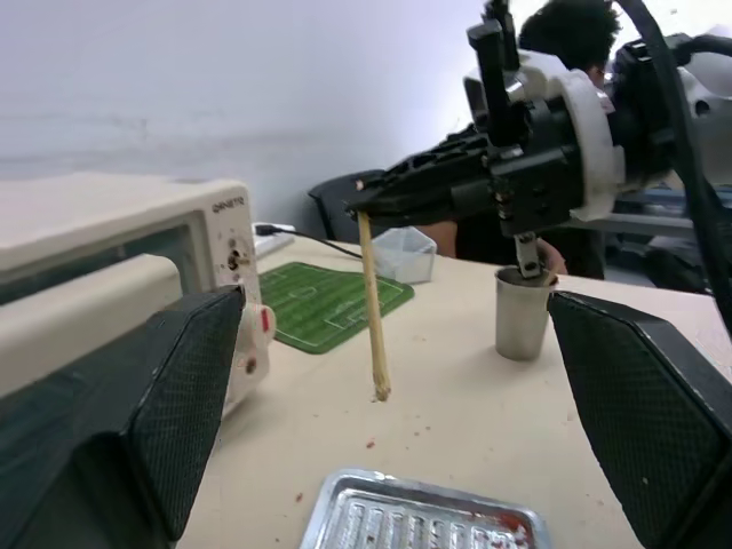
**How far back from the lens is point (539, 103)?**
About 19.0cm.

**I need to know which is nearer the camera, point (394, 434) or point (611, 364).**
Point (611, 364).

**what depth is point (572, 173) at**
About 18.8cm.

